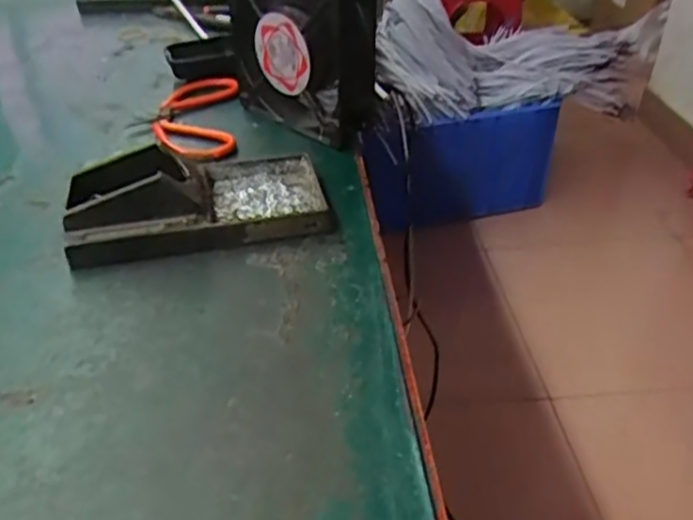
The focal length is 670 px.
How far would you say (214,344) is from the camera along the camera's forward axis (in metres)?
0.346

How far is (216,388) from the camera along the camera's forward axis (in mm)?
319

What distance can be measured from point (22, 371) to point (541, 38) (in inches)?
58.76

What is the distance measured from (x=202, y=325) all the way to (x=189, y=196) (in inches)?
3.54

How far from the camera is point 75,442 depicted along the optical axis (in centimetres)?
29.8

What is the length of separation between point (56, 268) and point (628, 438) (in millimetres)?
1243

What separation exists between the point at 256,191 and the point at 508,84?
1.251 m

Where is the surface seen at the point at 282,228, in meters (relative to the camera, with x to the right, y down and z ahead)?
(-0.040, -0.020, 0.415)

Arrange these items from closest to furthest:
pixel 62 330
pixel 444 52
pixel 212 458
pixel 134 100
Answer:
pixel 212 458
pixel 62 330
pixel 134 100
pixel 444 52

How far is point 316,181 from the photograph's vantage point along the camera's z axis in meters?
0.447

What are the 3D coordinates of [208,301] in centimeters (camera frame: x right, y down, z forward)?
(-7.7, 2.3, 37.3)

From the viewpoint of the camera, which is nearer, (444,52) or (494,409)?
(494,409)

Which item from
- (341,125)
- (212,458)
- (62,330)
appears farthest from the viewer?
(341,125)

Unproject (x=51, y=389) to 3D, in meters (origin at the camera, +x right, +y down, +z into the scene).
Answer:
(-0.143, 0.063, 0.324)

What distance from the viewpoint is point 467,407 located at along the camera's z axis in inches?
52.18

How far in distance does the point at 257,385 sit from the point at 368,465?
0.232 ft

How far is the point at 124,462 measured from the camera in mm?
286

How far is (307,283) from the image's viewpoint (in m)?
0.381

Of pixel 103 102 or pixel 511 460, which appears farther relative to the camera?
pixel 511 460

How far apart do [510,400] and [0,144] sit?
1041 mm

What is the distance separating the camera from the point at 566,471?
1363mm

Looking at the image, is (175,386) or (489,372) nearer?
(175,386)

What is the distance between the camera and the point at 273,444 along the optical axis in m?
0.294
